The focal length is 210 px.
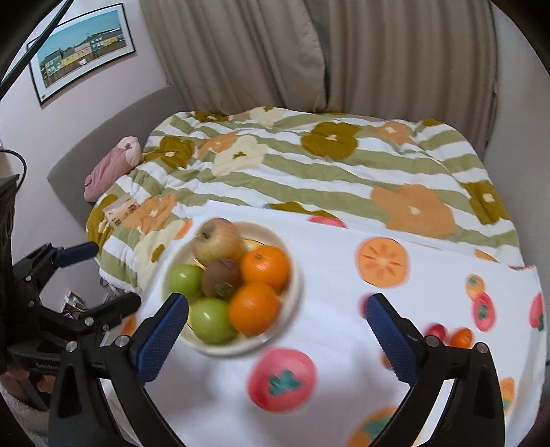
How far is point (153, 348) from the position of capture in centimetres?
6.7

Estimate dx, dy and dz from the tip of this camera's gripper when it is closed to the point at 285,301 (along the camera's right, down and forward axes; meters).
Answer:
(0.011, 0.039, 0.105)

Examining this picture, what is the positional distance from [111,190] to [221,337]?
950 mm

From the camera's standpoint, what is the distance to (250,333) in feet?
0.64

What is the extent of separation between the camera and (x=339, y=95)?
0.92 m

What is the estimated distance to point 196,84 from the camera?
1132mm

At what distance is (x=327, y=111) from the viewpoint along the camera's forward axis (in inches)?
39.68

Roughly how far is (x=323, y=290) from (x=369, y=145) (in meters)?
0.64

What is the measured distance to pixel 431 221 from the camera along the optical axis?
479 mm

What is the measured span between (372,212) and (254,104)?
1069 millimetres

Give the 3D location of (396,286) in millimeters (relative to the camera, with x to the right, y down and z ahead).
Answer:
(161, 68, 242)

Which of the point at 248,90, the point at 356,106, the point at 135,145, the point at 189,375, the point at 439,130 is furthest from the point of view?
the point at 248,90

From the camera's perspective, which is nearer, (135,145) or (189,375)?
(189,375)

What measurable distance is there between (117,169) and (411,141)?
139.5cm

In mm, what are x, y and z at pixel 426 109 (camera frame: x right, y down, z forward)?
(847, -704, 796)

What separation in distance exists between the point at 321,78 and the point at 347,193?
2.159 ft

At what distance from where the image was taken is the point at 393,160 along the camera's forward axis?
2.034 feet

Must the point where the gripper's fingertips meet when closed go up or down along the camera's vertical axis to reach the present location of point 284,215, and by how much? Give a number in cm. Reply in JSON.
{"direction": "up", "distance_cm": 7.1}

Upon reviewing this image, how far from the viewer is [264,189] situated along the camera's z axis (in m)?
0.71

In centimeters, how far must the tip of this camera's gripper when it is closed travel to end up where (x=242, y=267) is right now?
12.7

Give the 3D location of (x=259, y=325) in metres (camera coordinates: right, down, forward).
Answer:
(-0.015, 0.087, 0.192)

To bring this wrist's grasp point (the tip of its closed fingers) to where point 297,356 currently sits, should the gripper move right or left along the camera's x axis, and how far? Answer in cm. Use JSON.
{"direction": "right", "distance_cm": 2.4}

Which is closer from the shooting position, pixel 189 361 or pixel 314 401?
pixel 314 401

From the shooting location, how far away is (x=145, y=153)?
970 mm

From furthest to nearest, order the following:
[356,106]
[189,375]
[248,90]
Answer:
[248,90] → [356,106] → [189,375]

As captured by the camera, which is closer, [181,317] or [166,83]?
[181,317]

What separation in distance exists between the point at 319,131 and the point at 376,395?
936mm
